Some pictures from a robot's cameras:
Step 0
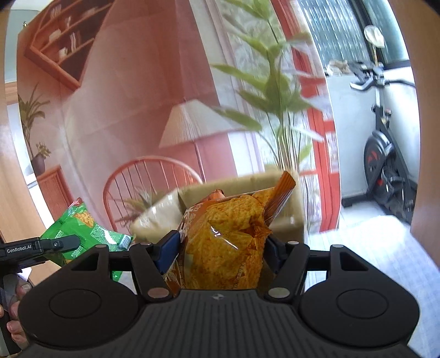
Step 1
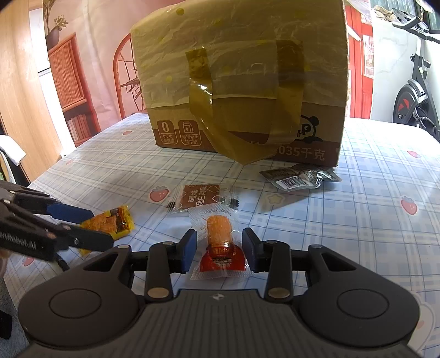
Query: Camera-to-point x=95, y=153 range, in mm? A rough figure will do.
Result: It's 396 mm away.
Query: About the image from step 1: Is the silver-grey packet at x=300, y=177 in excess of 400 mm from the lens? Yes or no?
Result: No.
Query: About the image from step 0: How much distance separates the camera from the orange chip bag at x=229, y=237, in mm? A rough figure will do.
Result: 109 mm.
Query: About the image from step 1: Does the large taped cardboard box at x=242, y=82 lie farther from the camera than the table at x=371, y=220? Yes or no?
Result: Yes.
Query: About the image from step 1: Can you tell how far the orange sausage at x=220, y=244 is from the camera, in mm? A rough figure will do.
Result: It's about 134 mm away.
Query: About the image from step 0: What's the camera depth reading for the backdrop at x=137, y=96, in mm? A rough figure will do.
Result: Roughly 581 mm from the viewpoint.
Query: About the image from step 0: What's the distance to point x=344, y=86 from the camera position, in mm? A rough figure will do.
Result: Roughly 1243 mm from the viewpoint.
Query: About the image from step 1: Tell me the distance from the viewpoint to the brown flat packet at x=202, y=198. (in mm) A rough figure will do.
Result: Somewhere near 218 mm.
